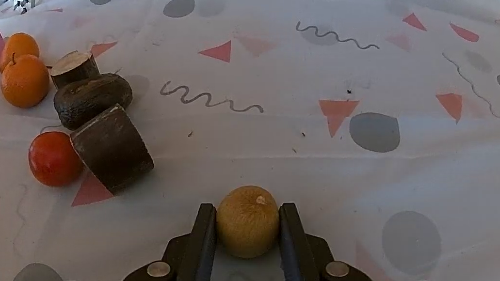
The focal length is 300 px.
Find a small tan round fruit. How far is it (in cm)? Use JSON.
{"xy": [246, 218], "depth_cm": 10.7}
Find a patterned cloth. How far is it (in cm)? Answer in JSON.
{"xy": [408, 98], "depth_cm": 17.1}
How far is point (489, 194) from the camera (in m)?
0.12
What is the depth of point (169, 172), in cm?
14.1
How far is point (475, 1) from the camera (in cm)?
23.5
